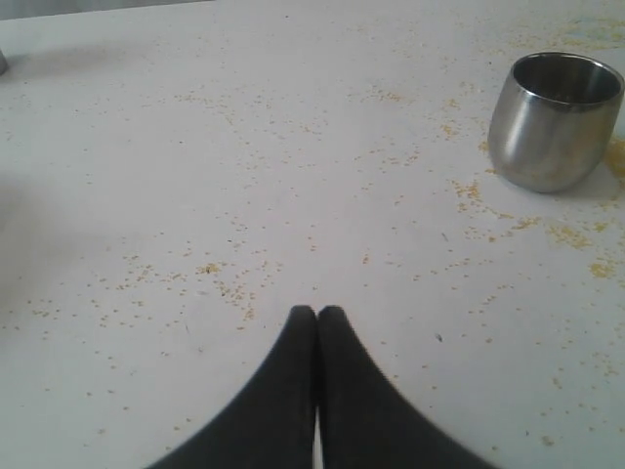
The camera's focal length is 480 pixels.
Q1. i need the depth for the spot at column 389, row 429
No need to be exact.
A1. 7 centimetres

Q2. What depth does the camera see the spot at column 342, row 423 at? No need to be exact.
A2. 7 centimetres

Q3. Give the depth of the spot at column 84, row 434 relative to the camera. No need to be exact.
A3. 23 centimetres

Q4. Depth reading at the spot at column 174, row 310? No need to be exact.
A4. 28 centimetres

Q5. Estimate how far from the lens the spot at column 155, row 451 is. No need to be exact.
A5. 22 centimetres

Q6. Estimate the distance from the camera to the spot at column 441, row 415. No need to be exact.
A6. 23 centimetres

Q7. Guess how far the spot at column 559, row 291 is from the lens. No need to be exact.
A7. 28 centimetres

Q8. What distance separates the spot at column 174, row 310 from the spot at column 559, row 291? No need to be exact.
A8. 22 centimetres

